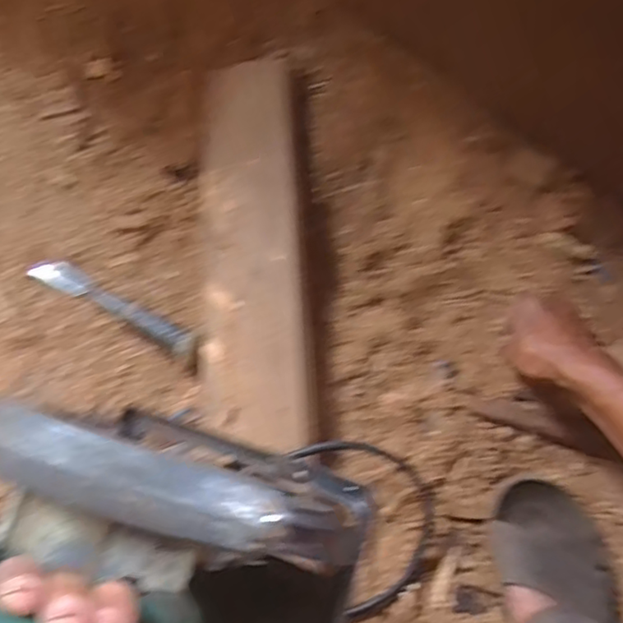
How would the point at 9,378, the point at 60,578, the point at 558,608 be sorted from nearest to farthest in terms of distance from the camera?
the point at 60,578 → the point at 558,608 → the point at 9,378

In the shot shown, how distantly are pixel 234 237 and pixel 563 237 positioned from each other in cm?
38.4

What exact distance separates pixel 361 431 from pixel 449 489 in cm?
11.2

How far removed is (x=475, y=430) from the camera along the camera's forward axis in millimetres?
651

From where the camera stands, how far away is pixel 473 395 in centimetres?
66.5

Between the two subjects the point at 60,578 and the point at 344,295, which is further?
the point at 344,295

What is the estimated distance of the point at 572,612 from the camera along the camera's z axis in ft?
1.763

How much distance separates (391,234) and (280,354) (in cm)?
21.6

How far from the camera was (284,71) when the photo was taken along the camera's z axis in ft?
2.482

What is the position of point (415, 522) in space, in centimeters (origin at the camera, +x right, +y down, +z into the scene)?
(10.7, 21.7, 61.5)

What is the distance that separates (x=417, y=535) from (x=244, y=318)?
0.952ft

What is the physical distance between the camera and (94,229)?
733mm

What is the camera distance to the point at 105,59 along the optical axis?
0.825 m

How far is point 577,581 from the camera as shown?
1.871 ft

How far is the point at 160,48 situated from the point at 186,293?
1.207 feet

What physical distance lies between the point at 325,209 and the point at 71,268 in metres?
0.317

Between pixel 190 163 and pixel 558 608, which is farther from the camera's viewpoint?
pixel 190 163

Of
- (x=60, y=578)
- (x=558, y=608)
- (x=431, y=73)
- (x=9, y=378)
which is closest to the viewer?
(x=60, y=578)

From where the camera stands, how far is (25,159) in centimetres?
78.3

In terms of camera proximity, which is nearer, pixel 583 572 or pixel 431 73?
pixel 583 572

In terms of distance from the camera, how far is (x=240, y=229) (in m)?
0.693

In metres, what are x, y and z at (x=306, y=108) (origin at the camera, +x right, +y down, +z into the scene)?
(-0.007, -0.258, 0.758)

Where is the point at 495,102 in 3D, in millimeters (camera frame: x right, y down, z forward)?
(228, -259, 739)
